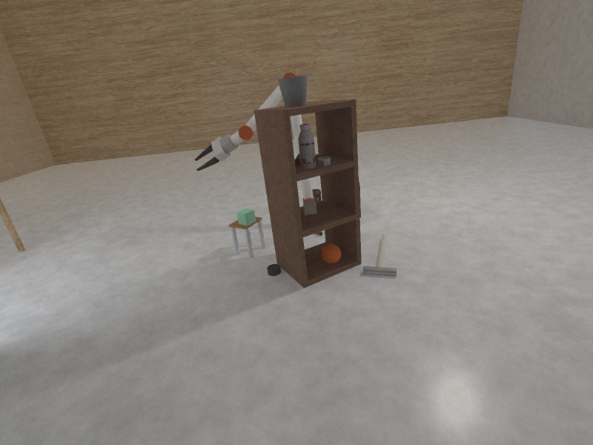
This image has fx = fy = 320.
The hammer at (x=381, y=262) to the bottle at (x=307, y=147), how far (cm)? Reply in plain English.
Around 47.8 cm, point to point.
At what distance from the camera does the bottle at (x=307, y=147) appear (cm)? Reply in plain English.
Depth: 97.4 cm.
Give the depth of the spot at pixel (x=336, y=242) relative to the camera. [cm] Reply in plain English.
126.0 cm.
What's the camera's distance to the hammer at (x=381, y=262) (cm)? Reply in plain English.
It's about 112.7 cm away.
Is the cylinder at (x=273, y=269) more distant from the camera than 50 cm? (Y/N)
Y
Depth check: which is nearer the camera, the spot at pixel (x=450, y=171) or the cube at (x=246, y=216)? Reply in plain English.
Looks like the cube at (x=246, y=216).
